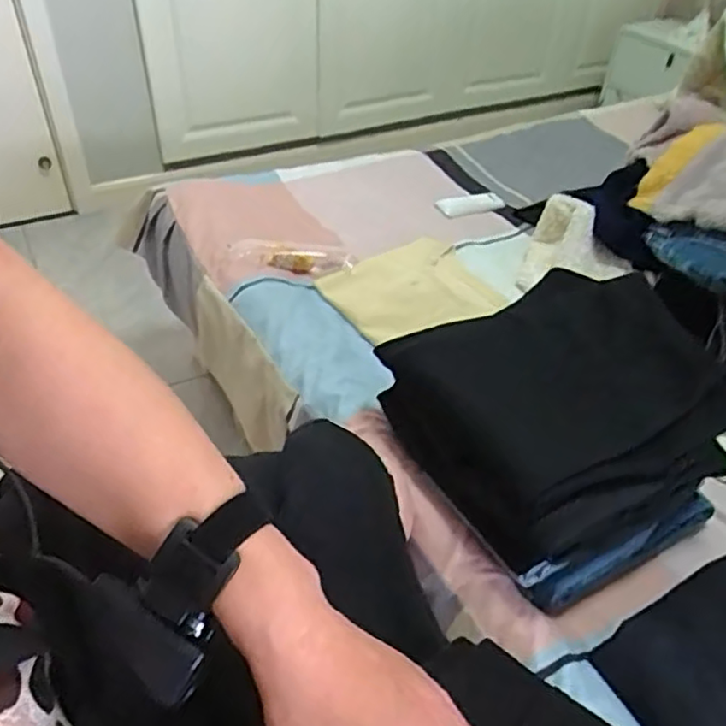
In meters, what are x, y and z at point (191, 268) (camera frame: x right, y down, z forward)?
(-0.260, -0.143, 0.998)

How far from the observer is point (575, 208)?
3.273ft

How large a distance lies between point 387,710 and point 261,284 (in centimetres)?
69.4

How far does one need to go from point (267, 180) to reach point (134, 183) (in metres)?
0.874

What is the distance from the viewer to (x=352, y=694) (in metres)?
0.306

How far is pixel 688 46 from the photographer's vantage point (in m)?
2.082

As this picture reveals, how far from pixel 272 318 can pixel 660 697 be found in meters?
0.606

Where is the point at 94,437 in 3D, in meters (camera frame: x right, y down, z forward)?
(-0.128, 0.035, 0.314)

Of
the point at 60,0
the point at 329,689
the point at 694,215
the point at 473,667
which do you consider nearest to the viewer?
the point at 329,689

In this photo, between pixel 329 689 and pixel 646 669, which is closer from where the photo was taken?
pixel 329 689

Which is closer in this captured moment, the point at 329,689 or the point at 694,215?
the point at 329,689

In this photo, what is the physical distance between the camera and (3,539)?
45.9cm

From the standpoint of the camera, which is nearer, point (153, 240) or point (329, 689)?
point (329, 689)

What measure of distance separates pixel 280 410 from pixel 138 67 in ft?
4.576

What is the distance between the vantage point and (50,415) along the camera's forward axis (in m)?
0.316

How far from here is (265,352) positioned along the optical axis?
2.766 ft

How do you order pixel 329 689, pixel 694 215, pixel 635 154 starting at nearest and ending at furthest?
1. pixel 329 689
2. pixel 694 215
3. pixel 635 154

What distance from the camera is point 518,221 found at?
1180mm

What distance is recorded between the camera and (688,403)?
617 millimetres

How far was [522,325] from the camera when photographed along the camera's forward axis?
0.695m

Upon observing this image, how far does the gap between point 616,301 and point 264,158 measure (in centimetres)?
151.8

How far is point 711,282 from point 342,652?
2.368ft

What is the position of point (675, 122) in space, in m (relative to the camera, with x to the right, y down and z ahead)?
(0.507, -0.391, 1.054)
